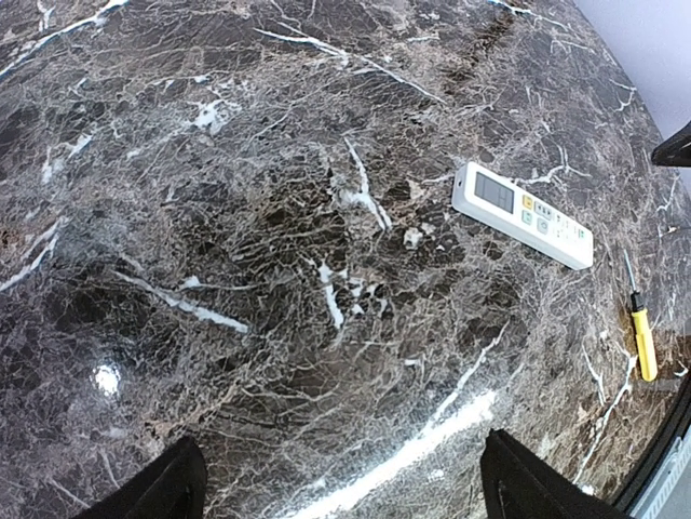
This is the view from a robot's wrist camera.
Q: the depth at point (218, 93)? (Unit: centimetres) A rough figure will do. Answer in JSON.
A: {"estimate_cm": 23}
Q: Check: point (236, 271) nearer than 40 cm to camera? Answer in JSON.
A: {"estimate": true}
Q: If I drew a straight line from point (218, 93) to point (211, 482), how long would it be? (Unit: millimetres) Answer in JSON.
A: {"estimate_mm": 248}
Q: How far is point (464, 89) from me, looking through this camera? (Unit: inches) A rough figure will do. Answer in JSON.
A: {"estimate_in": 12}
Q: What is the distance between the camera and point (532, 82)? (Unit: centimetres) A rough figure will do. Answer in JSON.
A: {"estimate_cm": 34}
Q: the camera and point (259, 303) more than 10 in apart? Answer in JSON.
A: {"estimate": false}
